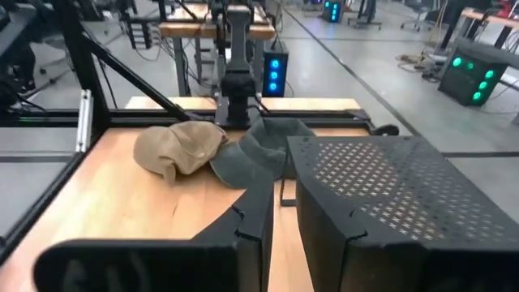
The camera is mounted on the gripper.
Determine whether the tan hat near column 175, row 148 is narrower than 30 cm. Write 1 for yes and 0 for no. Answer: 1
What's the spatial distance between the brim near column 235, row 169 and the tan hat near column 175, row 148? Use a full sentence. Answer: The distance separating the brim near column 235, row 169 and the tan hat near column 175, row 148 is roughly 12.6 cm.
